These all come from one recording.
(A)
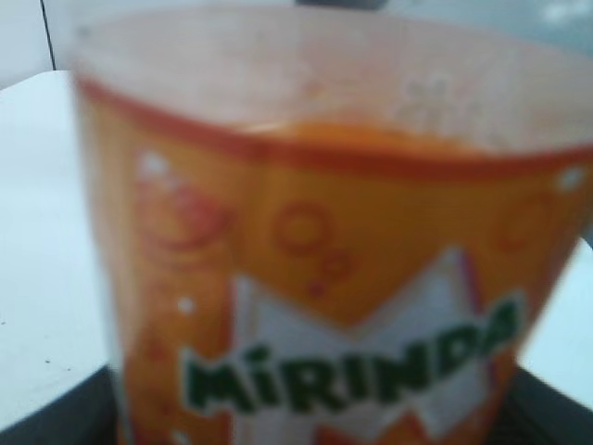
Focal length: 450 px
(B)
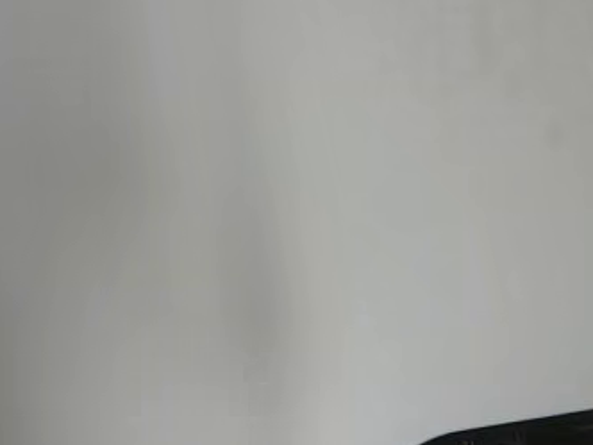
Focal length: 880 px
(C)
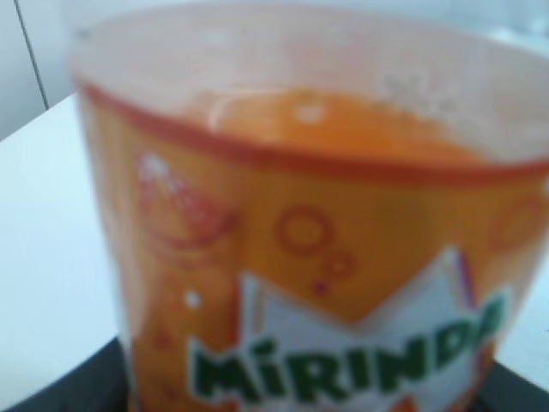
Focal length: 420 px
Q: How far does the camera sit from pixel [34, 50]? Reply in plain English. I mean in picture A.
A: Estimated at 46.6 centimetres.
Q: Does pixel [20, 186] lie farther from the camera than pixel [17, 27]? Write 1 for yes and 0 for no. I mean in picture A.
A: 0
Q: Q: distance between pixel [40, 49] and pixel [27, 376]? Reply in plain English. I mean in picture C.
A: About 30.7 centimetres apart.
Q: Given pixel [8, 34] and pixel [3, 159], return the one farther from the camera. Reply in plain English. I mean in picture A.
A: Pixel [8, 34] is more distant.
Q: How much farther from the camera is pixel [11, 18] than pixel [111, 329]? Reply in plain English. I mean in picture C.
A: Roughly 14.9 centimetres farther from the camera.
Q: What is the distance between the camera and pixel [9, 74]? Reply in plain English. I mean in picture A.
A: I'd estimate 47.2 centimetres.
